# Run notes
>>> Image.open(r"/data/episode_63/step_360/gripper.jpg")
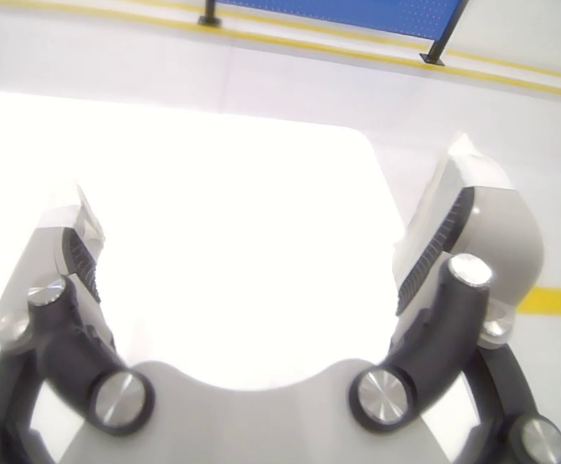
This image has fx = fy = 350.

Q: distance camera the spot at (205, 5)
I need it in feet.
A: about 6.4ft
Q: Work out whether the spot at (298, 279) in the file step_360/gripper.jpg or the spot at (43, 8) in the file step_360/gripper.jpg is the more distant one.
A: the spot at (43, 8) in the file step_360/gripper.jpg
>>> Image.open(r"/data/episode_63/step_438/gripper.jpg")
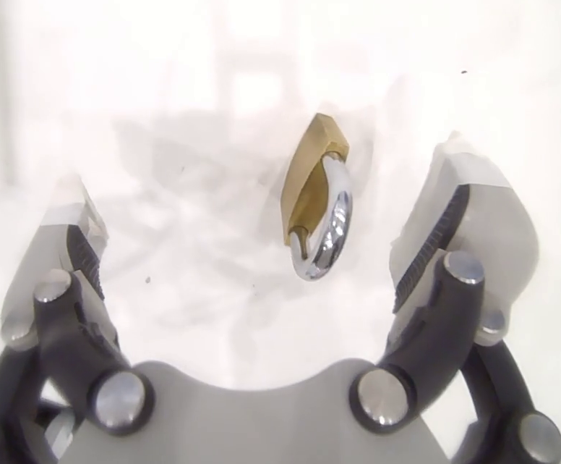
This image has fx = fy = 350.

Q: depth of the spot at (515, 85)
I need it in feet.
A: about 0.4ft
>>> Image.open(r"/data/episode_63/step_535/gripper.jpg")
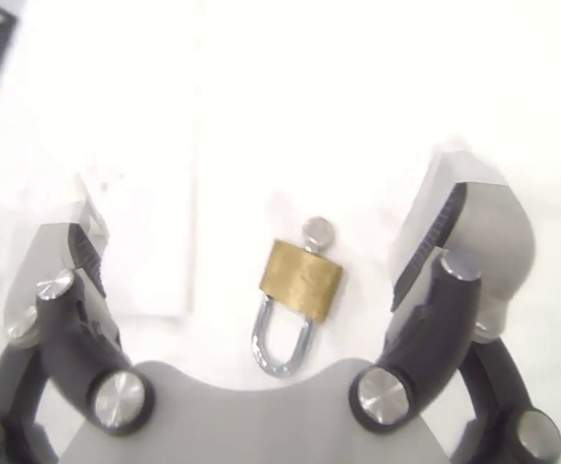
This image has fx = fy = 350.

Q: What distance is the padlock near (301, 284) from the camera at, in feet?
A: about 0.7ft
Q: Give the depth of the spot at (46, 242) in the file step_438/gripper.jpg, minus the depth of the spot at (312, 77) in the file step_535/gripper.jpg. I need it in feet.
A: -0.5ft
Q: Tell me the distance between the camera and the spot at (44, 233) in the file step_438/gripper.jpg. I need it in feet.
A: about 0.3ft
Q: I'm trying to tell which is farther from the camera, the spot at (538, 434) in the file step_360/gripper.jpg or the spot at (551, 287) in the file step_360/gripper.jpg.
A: the spot at (551, 287) in the file step_360/gripper.jpg
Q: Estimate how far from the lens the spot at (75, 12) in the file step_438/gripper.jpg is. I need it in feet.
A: about 0.4ft
